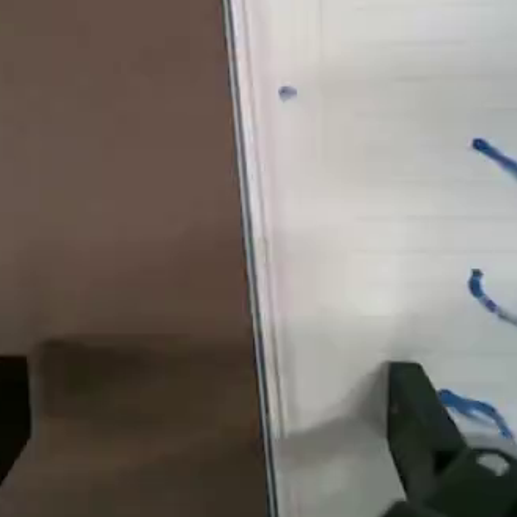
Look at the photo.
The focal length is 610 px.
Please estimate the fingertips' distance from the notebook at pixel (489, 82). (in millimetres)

Approximately 97 mm.

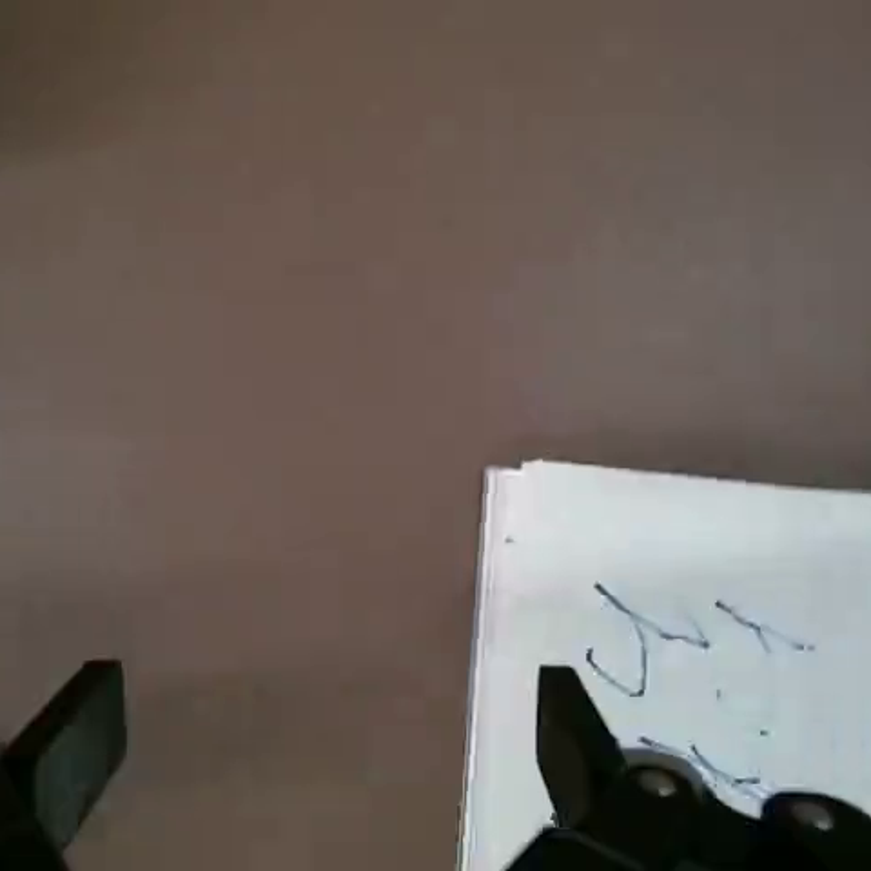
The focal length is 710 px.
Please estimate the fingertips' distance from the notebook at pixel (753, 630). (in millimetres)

Approximately 246 mm.

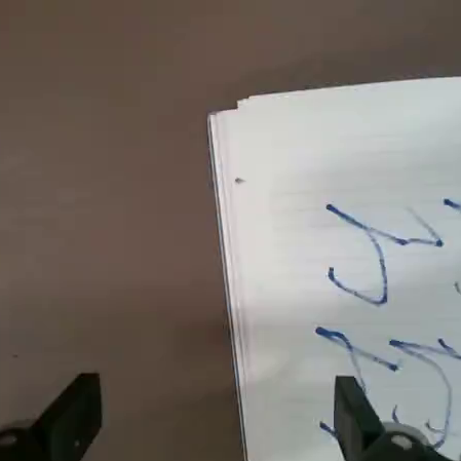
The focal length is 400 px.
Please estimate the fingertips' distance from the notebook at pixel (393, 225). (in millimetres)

Approximately 107 mm.

